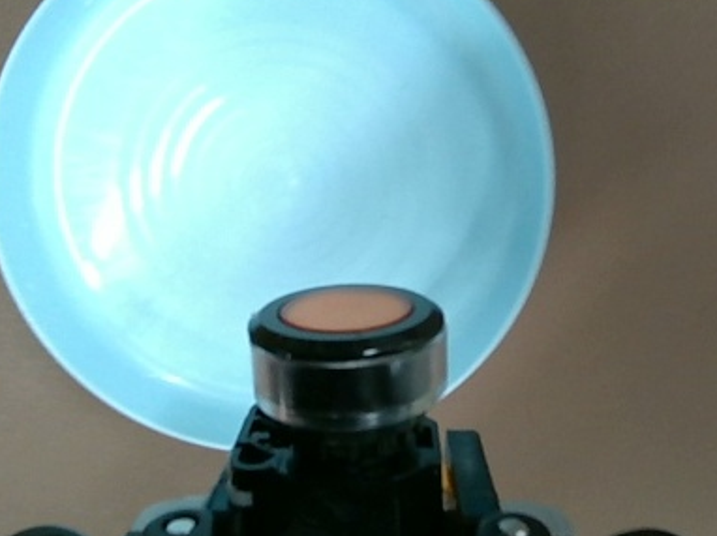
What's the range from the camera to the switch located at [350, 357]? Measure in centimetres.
11.6 centimetres
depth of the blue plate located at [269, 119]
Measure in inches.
9.8 inches
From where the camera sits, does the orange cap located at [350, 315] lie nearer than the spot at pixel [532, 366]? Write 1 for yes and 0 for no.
1
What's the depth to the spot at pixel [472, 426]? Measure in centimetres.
28.8 centimetres
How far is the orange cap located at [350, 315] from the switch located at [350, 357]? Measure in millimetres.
16 millimetres
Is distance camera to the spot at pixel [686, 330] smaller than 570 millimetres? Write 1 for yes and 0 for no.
1
